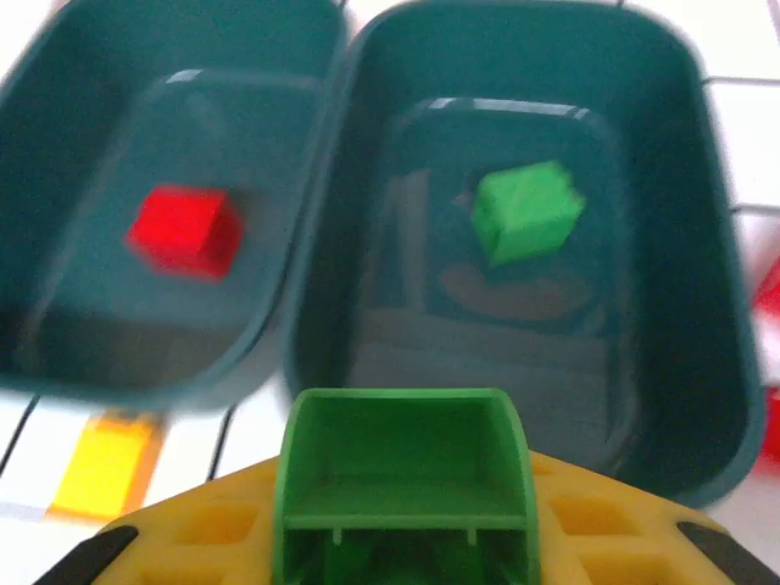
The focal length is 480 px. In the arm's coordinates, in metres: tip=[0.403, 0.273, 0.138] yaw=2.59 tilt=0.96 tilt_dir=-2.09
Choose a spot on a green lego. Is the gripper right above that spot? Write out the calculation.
Green lego: pixel (402, 453)
Where the gripper would land: (400, 475)
Error right in the picture ≈ 0.001 m
Error up in the picture ≈ 0.004 m
Picture right, in the arm's axes = (cos(yaw), sin(yaw)) = (cos(2.59), sin(2.59)) = (-0.852, 0.524)
Picture up, in the arm's axes = (-sin(yaw), cos(yaw)) = (-0.524, -0.852)
Move = error right × picture right + error up × picture up = 0.001 × (-0.852, 0.524) + 0.004 × (-0.524, -0.852) = (-0.003, -0.003) m
Target = tip + move = (0.403, 0.273) + (-0.003, -0.003) = (0.400, 0.270) m
Distance to move = √((-0.003)² + (-0.003)²) = 0.004 m
Lined up (within 0.02 m)? 0.004 < 0.02, so yes
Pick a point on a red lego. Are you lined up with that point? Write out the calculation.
Red lego: pixel (184, 230)
Where the gripper would land: (400, 475)
Error right in the picture ≈ -0.106 m
Error up in the picture ≈ 0.126 m
Picture right, in the arm's axes = (cos(yaw), sin(yaw)) = (cos(2.59), sin(2.59)) = (-0.852, 0.524)
Picture up, in the arm's axes = (-sin(yaw), cos(yaw)) = (-0.524, -0.852)
Move = error right × picture right + error up × picture up = -0.106 × (-0.852, 0.524) + 0.126 × (-0.524, -0.852) = (0.024, -0.163) m
Target = tip + move = (0.403, 0.273) + (0.024, -0.163) = (0.427, 0.110) m
Distance to move = √(0.024² + (-0.163)²) = 0.165 m
Lined up (within 0.02 m)? 0.165 ≥ 0.02, so no
